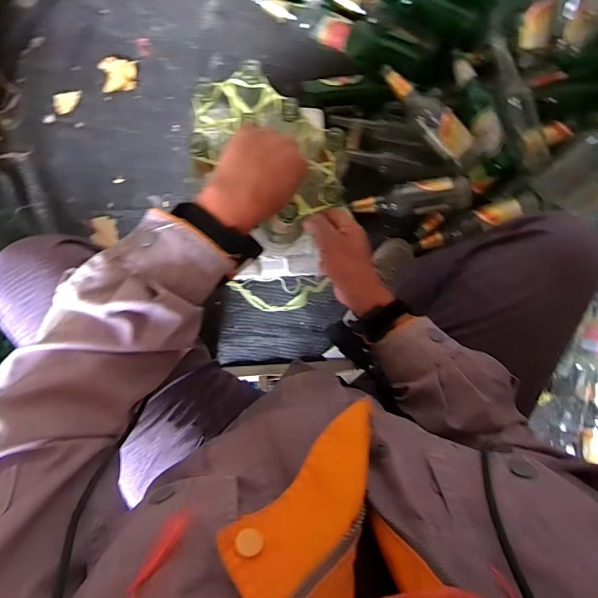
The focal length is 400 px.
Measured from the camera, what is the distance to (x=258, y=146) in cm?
41.0

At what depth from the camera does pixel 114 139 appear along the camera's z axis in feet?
2.85

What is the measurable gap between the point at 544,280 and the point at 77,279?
45.8 cm

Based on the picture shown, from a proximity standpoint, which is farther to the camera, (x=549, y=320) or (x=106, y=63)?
(x=106, y=63)

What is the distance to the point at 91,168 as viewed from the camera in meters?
0.86

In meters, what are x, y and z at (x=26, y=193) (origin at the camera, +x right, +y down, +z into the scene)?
(-0.566, -0.219, 0.837)

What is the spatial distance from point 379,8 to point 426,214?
17.35 inches

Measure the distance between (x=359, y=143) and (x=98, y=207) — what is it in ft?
1.94

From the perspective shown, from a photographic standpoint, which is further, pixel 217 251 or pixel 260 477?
pixel 217 251

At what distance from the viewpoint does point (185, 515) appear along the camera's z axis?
25.6 centimetres

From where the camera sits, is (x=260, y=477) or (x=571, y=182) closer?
(x=260, y=477)

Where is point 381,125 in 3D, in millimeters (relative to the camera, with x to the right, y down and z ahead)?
(182, -380, 884)

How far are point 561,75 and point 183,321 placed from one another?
3.112ft

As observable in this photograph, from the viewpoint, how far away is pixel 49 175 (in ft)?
2.77

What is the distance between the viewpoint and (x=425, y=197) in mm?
865

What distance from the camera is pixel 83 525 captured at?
0.865 feet

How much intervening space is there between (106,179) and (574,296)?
870 mm

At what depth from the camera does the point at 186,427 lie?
0.46 meters

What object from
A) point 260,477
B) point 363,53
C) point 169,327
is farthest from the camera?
point 363,53

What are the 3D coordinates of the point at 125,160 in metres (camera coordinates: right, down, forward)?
(-0.377, -0.301, 0.874)

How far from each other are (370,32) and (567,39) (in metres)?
0.41

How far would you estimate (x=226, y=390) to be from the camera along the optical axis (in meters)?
0.52

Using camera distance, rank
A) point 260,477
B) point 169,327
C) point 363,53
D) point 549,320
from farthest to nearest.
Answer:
point 363,53 → point 549,320 → point 169,327 → point 260,477
